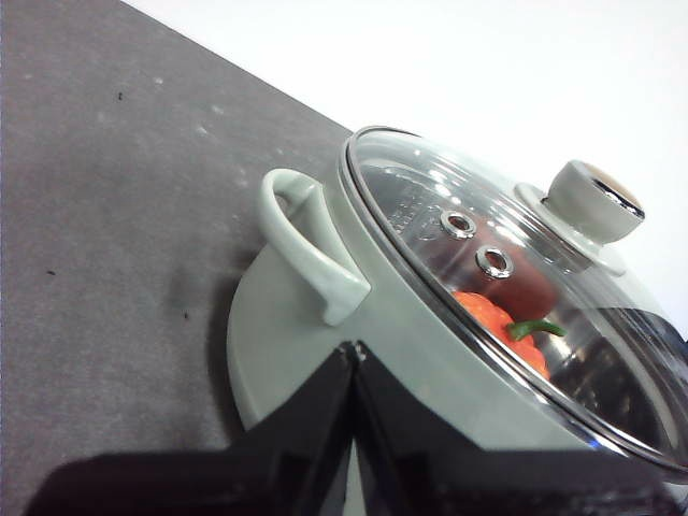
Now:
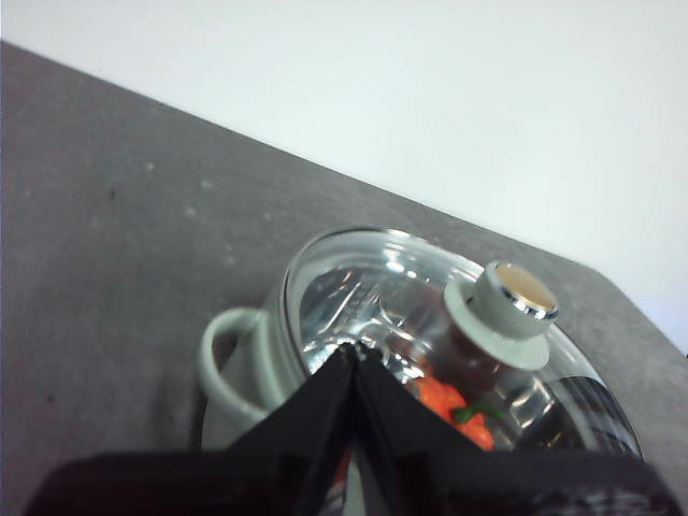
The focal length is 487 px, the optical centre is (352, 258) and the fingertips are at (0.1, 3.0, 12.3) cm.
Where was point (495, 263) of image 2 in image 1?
[576, 160]
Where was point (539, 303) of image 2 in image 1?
[627, 200]
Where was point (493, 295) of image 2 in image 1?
[583, 184]
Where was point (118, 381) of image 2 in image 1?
[128, 270]
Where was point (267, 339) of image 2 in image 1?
[328, 209]
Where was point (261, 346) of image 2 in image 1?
[321, 214]
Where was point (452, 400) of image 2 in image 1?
[504, 318]
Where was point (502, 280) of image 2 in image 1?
[590, 172]
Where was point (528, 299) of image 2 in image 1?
[619, 193]
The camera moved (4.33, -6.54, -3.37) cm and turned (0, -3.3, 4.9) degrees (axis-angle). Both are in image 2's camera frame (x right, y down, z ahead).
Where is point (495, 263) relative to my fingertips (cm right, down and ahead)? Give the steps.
In image 1: (576, 160)
Lens distortion: small
Corrected for the turn = (576, 160) rotated by (0, 3.3, -4.9) degrees = (601, 137)
Disparity in y = 137 − 263 = -126 px
Pixels from centre = 137 − 258 = -121 px
Depth = (focal length × move down − pixels from centre × move ahead) / disparity = (487 × (-6.54) − (-121) × (-3.37)) / (-126) = (-3184.98 − 407.77) / (-126) = -3592.75 / (-126) = 28.5 cm
Right of the camera = (x − centre x) × depth / focal length = (495 − 352) × 28.5 / 487 = 8.4 cm
Down from the camera = (y − centre y) × depth / focal length = (263 − 258) × 28.5 / 487 = 0.3 cm
From the fingertips = (right, down, depth) − fingertips = (8.4, 0.3, 28.5) − (0.1, 3.0, 12.3) = (8.3, -2.7, 16.2) cm
Between the fingers? no
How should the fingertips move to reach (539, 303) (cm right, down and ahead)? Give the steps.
In image 1: (627, 200)
Lens distortion: small
Corrected for the turn = (627, 200) rotated by (0, 3.3, -4.9) degrees = (659, 173)
Disparity in y = 173 − 303 = -130 px
Pixels from centre = 173 − 258 = -85 px
Depth = (focal length × move down − pixels from centre × move ahead) / disparity = (487 × (-6.54) − (-85) × (-3.37)) / (-130) = (-3184.98 − 286.45) / (-130) = -3471.43 / (-130) = 26.7 cm
Right of the camera = (x − centre x) × depth / focal length = (539 − 352) × 26.7 / 487 = 10.3 cm
Down from the camera = (y − centre y) × depth / focal length = (303 − 258) × 26.7 / 487 = 2.5 cm
From the fingertips = (right, down, depth) − fingertips = (10.3, 2.5, 26.7) − (0.1, 3.0, 12.3) = (10.2, -0.5, 14.4) cm
Between the fingers? no
